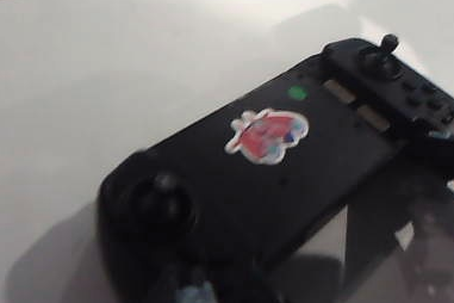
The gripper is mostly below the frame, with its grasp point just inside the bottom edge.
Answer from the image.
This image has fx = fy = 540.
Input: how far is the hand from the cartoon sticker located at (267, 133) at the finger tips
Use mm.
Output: 201mm from the fingertips.
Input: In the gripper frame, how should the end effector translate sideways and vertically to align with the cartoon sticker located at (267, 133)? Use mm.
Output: It's 26mm right and 92mm down.
